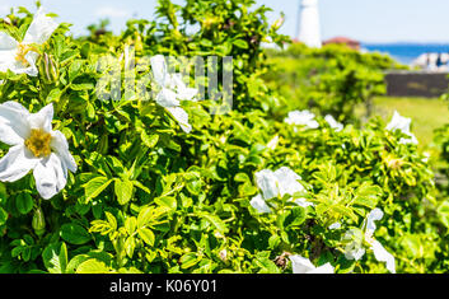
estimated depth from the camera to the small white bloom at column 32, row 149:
56.9 centimeters
